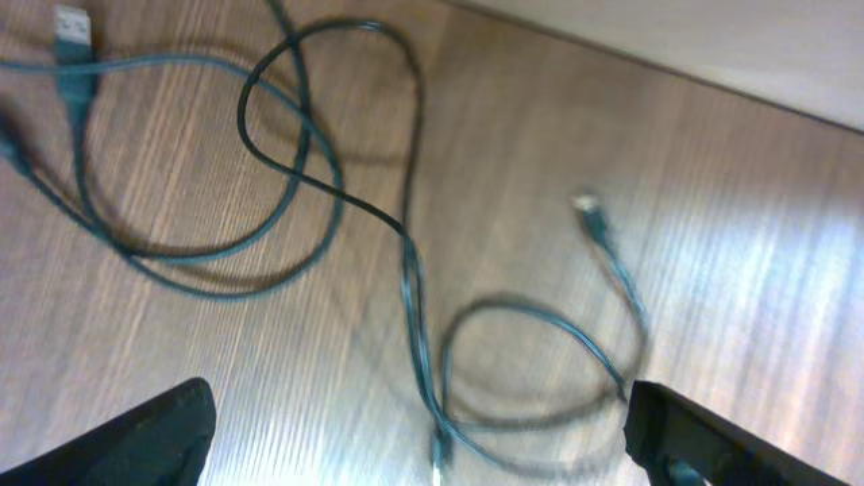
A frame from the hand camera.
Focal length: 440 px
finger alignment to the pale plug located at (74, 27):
7 inches left and 3 inches up
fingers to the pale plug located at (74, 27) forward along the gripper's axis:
6 inches
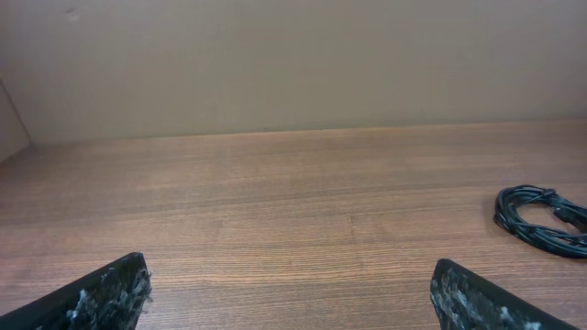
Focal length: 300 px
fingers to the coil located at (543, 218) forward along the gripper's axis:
9 inches
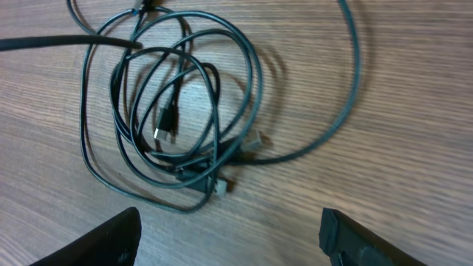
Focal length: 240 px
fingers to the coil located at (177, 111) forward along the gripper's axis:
4 inches
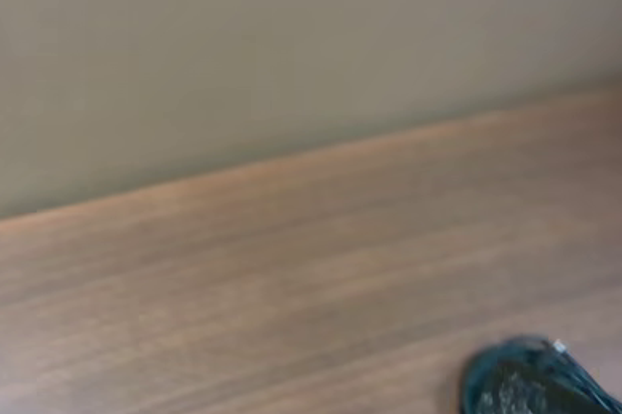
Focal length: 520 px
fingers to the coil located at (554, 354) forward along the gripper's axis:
8 inches
